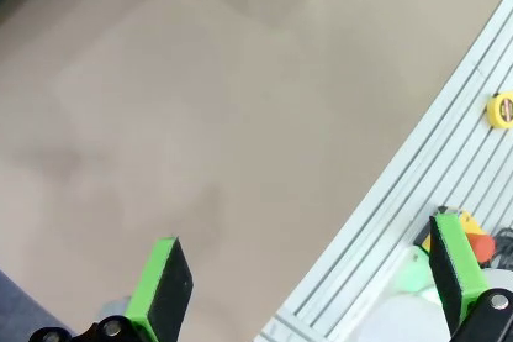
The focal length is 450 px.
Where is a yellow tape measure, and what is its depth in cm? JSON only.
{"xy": [503, 110], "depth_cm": 68.8}
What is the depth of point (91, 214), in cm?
33.4
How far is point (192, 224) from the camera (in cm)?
36.8
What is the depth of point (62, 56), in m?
0.333
